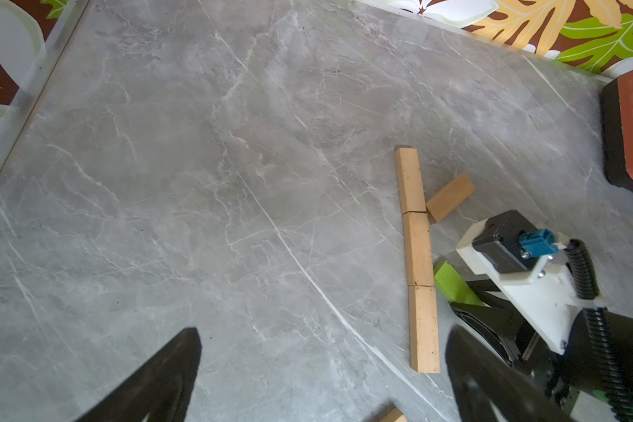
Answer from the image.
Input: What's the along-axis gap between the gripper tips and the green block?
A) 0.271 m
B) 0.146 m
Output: B)
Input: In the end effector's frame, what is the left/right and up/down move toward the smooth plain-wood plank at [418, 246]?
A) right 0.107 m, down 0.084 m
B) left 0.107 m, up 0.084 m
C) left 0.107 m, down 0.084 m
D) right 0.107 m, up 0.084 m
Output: A)
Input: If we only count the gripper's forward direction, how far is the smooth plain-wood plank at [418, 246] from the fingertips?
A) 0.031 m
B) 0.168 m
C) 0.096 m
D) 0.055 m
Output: B)
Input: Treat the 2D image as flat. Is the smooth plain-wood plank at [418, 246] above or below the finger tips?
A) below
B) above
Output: B)
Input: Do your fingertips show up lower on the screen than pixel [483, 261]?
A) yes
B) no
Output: A)
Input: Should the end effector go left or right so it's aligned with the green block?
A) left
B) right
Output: B)
